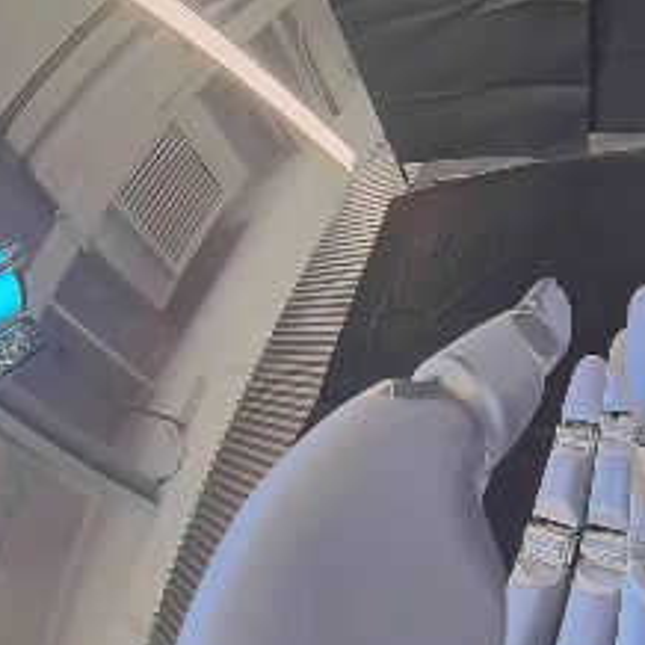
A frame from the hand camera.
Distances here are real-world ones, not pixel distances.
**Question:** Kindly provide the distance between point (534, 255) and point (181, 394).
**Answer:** 138 centimeters.

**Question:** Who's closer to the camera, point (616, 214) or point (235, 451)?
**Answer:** Point (616, 214).

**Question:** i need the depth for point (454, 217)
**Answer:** 125 centimeters.

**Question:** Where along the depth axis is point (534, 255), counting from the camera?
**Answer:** 95 centimeters.

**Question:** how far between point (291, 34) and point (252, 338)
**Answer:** 177 centimeters.

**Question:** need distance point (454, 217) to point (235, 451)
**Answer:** 93 centimeters.

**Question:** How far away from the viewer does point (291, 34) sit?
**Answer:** 250 centimeters.

